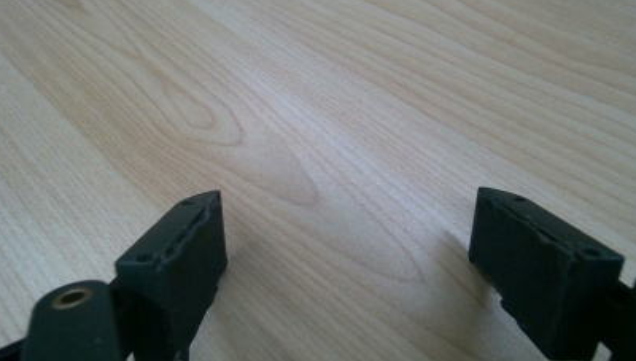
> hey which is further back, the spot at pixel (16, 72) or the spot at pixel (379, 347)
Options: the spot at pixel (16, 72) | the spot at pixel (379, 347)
the spot at pixel (16, 72)
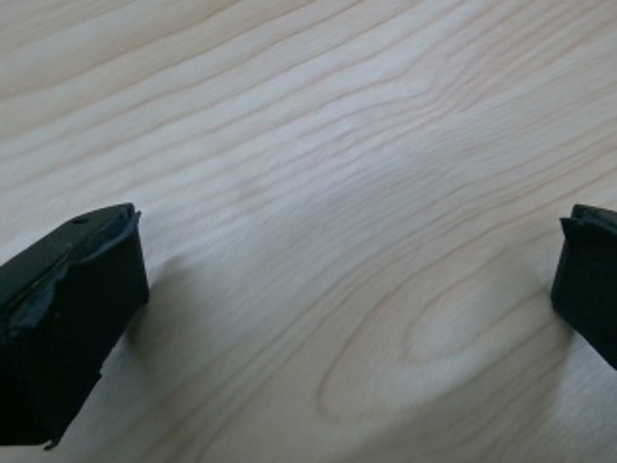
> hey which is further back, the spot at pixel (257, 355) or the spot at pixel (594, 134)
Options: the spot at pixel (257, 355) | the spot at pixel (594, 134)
the spot at pixel (594, 134)
